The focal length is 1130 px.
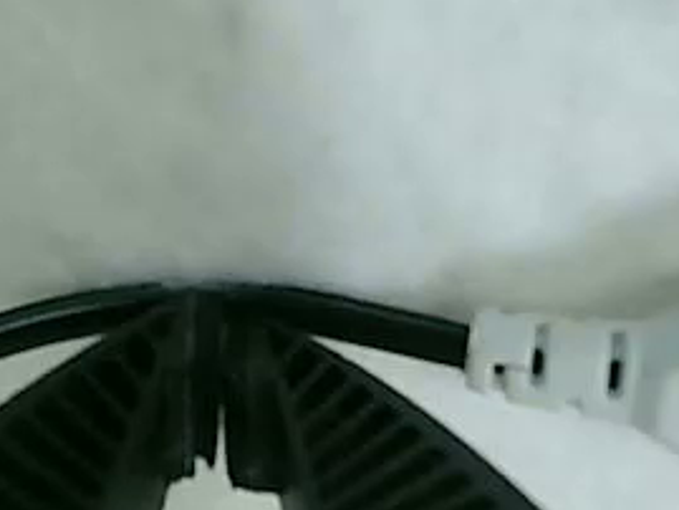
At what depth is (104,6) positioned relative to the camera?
126mm

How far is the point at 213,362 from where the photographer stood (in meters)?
0.131

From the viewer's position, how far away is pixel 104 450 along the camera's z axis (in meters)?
0.107

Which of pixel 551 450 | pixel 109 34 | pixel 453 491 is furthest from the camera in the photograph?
pixel 551 450

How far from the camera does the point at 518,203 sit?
0.466 feet

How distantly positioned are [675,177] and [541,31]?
0.026 metres

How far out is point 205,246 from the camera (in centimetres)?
14.4

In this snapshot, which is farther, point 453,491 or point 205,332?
point 205,332

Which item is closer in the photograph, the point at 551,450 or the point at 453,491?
the point at 453,491

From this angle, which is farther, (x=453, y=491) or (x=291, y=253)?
(x=291, y=253)

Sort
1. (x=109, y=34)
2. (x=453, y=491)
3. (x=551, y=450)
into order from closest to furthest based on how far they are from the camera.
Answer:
(x=453, y=491) < (x=109, y=34) < (x=551, y=450)

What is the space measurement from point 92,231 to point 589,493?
0.260ft

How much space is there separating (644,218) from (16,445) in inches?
3.19

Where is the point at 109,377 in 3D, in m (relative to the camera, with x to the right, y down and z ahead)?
(-0.024, 0.013, 0.117)

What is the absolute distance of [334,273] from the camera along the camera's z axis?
147 millimetres

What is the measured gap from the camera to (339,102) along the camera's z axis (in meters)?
0.134

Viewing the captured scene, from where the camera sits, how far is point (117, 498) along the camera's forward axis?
0.338ft

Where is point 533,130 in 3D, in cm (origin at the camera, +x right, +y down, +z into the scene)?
(2.3, -1.5, 13.6)

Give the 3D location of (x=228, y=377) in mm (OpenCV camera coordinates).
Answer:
(-12, 14, 127)

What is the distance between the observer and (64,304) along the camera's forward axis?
146 mm

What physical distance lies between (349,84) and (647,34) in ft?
0.112

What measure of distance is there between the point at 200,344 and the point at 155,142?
0.025m
